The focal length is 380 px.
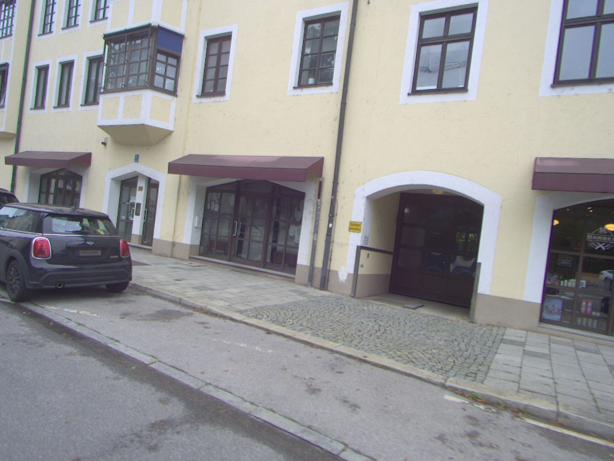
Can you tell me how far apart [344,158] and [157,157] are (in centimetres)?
685

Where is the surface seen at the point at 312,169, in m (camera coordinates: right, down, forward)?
(0.14, -1.43, 9.30)

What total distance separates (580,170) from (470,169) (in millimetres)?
1982

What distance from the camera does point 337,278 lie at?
9.42m

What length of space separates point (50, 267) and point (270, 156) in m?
6.28

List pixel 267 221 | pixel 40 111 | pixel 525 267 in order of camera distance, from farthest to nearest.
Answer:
pixel 40 111 → pixel 267 221 → pixel 525 267

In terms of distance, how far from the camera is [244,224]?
14.1 m

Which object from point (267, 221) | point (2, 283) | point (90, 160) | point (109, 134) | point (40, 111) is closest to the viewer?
point (2, 283)

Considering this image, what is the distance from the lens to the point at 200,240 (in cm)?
1226

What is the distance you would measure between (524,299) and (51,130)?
718 inches

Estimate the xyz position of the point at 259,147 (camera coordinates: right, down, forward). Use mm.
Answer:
(-1347, -2272, 10853)

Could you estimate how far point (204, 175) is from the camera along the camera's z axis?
10.7 metres

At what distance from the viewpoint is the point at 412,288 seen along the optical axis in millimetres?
11481

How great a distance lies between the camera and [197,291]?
7.50 meters

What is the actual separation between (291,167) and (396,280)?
16.3 ft

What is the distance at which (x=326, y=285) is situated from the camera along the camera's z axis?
9.43 meters

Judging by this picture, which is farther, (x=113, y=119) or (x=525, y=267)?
(x=113, y=119)

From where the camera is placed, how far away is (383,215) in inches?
412

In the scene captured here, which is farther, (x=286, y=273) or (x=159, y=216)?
(x=159, y=216)

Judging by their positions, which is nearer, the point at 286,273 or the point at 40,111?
the point at 286,273

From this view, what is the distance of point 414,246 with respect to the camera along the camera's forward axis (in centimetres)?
1402

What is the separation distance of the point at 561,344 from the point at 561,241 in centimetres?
582

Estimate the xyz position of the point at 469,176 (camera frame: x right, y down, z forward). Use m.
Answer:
(3.45, -1.11, 8.06)
